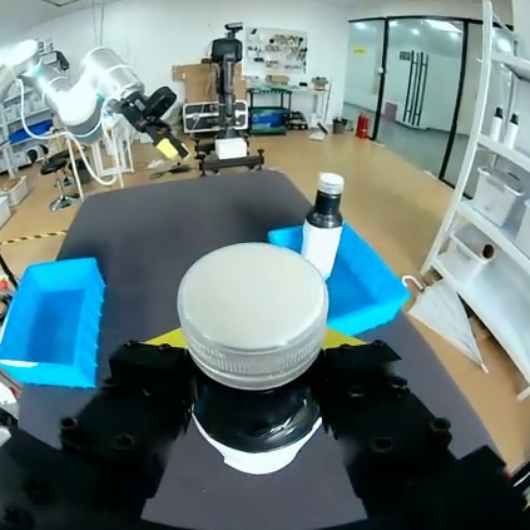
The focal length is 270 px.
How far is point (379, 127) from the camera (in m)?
3.962
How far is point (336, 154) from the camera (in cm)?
337.9
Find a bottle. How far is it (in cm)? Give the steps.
Location: (325, 221)
Endpoints: (304, 221), (341, 228)
Apparent size = √((341 - 304)² + (228 - 221)²) = 38 px
Real size ≈ 6.1 cm
Depth = focal length · real size / apparent size = 270 · 6.1 / 38 = 43.3 cm
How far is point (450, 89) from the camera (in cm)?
243.8
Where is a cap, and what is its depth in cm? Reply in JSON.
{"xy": [252, 305], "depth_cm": 7.2}
